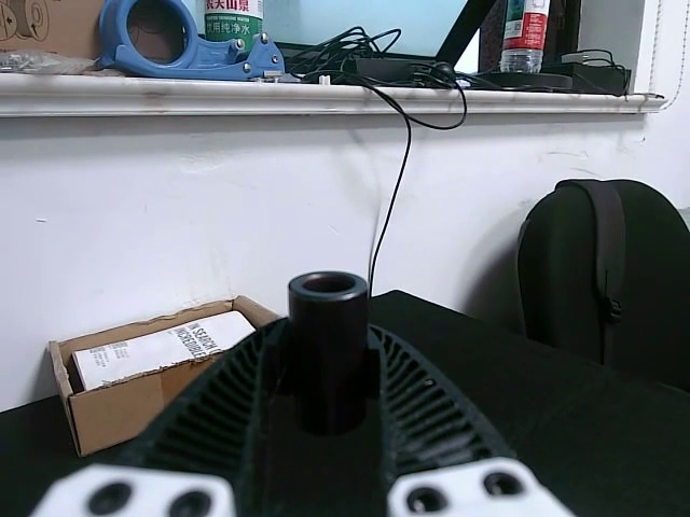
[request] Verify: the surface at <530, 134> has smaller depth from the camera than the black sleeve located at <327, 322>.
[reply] Nope
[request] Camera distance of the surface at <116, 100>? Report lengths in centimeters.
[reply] Approx. 40.1 cm
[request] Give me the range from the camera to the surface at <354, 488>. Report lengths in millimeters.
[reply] Approx. 327 mm
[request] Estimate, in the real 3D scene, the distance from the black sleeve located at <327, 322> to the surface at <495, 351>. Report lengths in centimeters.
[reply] Approx. 43.8 cm
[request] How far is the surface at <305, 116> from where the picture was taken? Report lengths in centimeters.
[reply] Approx. 55.9 cm
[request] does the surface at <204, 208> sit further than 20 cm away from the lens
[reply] Yep
